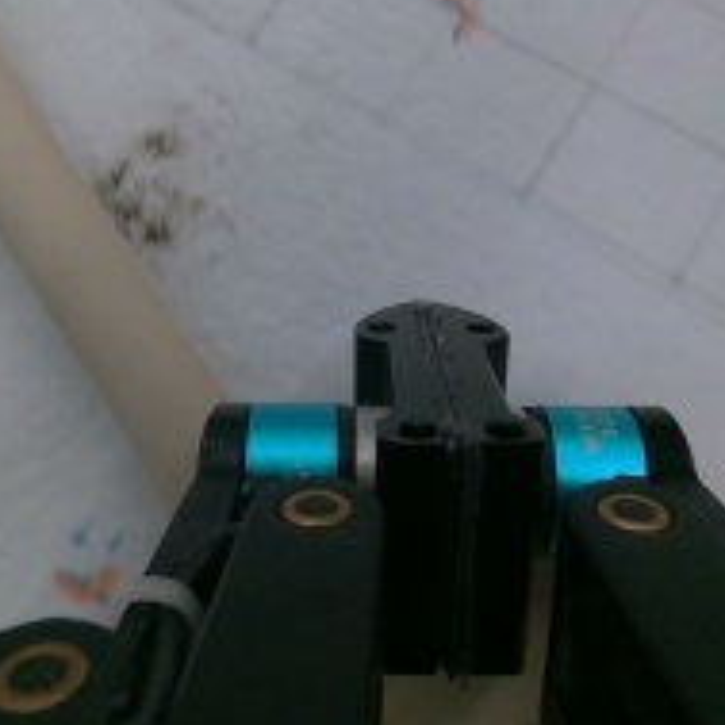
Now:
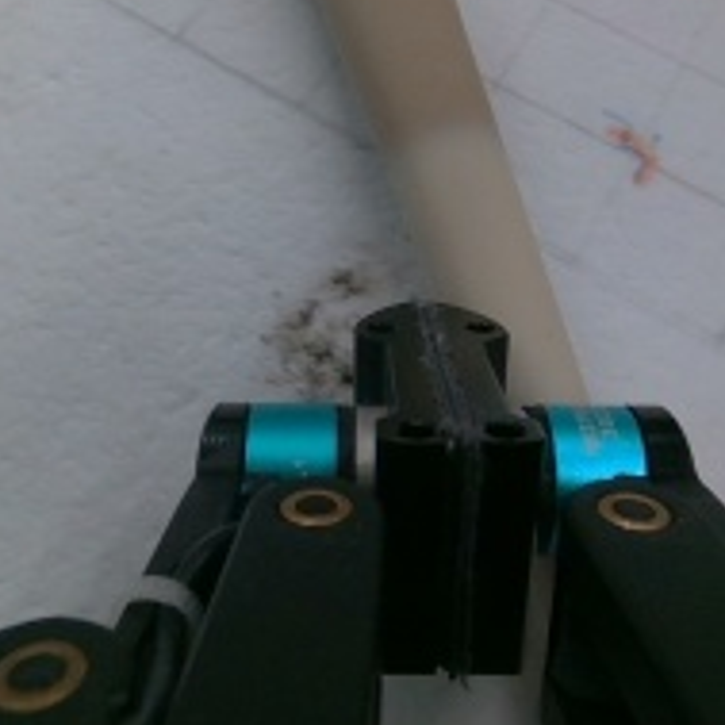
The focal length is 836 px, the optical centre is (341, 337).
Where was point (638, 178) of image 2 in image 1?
[458, 34]
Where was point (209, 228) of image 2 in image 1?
[32, 94]
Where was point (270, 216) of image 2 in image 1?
[91, 82]
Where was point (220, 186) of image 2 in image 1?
[45, 53]
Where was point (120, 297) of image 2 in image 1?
out of view
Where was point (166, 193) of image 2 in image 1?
out of view
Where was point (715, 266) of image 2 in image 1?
[527, 121]
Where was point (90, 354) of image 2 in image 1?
out of view
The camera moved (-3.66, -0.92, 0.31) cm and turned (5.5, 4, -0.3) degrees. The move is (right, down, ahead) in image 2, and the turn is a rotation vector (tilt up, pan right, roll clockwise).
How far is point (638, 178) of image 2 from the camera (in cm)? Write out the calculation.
Match in image 1: (458, 34)
Lens distortion: small
Without the rotation = (458, 34) rotated by (-5.5, -4, 0.3) degrees = (398, 124)
Disparity in x = 398 − 638 = -240 px
Pixels from centre = 398 − 341 = 57 px
Depth = (focal length × move right − pixels from centre × move ahead) ÷ disparity = (836 × (-3.66) − 57 × 0.31) ÷ (-240) = (-3059.76 − 17.67) ÷ (-240) = -3077.43 ÷ (-240) = 12.8 cm
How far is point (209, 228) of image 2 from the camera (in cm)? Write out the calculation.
Match in image 1: (32, 94)
Lens distortion: small
Without the rotation = (32, 94) rotated by (-5.5, -4, 0.3) degrees = (-27, 172)
Disparity in x = -27 − 209 = -236 px
Pixels from centre = -27 − 341 = -368 px
Depth = (focal length × move right − pixels from centre × move ahead) ÷ disparity = (836 × (-3.66) − (-368) × 0.31) ÷ (-236) = (-3059.76 − (-114.08)) ÷ (-236) = -2945.68 ÷ (-236) = 12.5 cm
